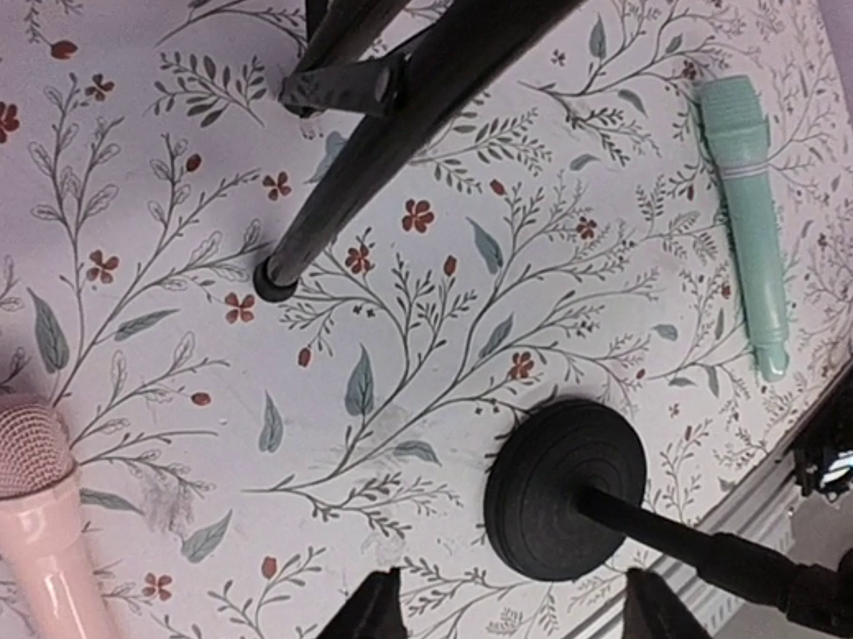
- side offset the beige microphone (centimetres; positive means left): 17
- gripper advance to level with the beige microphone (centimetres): 4
